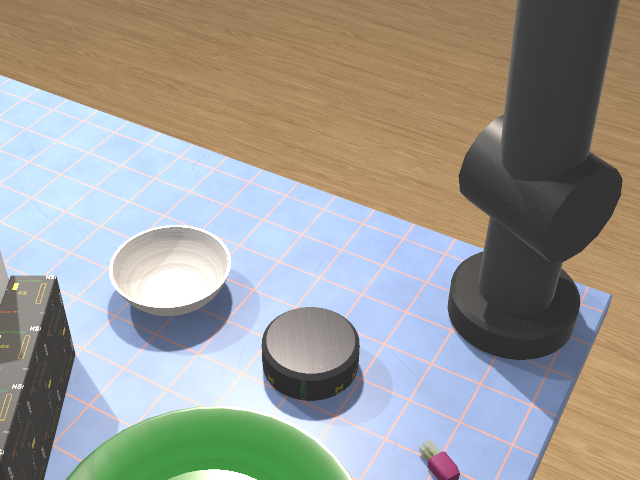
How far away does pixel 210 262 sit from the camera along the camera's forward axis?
89.0 cm

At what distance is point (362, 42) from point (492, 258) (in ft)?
7.640

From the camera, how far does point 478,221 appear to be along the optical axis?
2356mm

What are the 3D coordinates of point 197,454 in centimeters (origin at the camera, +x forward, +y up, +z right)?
(73.4, -17.2, -9.8)

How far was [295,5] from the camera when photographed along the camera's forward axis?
126.52 inches

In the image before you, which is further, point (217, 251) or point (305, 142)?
point (305, 142)

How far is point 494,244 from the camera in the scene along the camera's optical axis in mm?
788

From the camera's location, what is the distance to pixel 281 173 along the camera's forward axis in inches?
98.14

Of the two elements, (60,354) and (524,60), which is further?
(60,354)

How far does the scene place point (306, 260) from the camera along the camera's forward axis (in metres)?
0.918

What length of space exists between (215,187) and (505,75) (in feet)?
6.771

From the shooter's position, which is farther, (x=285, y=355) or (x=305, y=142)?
(x=305, y=142)

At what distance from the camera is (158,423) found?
0.744 metres

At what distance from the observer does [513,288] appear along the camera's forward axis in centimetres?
79.8

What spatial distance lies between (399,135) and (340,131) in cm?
17.0

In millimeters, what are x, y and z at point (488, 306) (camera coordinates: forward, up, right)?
(825, -60, 152)

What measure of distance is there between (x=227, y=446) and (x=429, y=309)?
0.799 feet
